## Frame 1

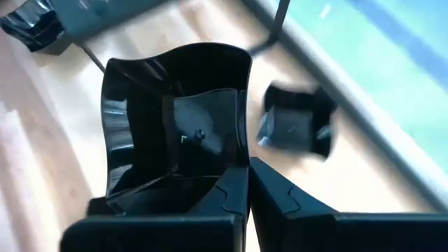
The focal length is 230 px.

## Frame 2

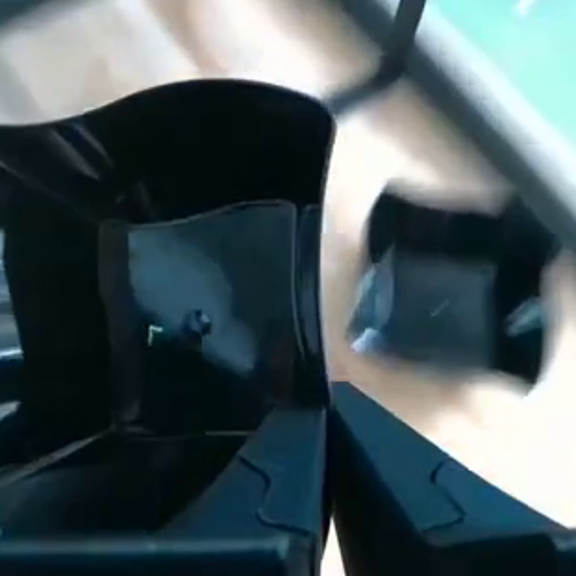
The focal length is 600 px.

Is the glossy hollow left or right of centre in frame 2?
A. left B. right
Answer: B
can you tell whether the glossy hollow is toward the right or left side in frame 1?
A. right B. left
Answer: A
